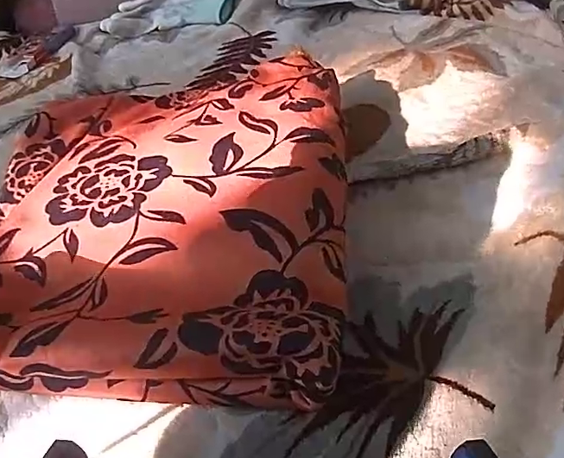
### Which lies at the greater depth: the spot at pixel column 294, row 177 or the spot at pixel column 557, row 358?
the spot at pixel column 294, row 177

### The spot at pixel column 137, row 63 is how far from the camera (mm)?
578 mm

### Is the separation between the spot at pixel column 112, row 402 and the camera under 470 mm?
yes

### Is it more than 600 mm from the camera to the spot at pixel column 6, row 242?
no

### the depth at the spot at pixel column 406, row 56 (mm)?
516 mm

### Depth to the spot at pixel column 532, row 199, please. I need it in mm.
305 mm

